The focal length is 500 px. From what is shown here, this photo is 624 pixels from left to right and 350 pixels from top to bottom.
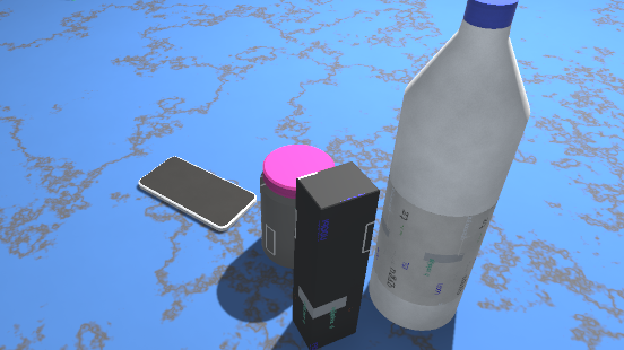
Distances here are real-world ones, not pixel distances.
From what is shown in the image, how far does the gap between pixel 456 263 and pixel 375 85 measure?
1.564ft

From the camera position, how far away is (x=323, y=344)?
480 millimetres

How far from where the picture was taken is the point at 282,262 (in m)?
0.541

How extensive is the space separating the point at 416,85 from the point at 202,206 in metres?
0.328

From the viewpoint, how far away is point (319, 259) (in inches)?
15.42

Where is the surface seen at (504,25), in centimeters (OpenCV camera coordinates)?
(12.1, -9.6, 33.5)

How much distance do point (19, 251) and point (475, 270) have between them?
512 millimetres

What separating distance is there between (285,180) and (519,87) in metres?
0.216

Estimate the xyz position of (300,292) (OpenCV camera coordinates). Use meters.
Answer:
(-0.012, 0.106, 0.454)

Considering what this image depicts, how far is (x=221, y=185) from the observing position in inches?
25.05

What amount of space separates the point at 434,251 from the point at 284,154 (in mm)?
175

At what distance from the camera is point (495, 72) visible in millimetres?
345

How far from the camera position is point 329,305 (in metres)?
0.441

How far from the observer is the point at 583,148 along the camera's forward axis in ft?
2.441

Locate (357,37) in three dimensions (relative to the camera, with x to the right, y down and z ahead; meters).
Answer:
(0.087, -0.272, 1.002)

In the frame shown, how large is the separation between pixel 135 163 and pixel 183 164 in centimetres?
7.3

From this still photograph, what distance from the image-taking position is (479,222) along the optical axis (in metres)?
0.416

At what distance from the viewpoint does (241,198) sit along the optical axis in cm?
62.0
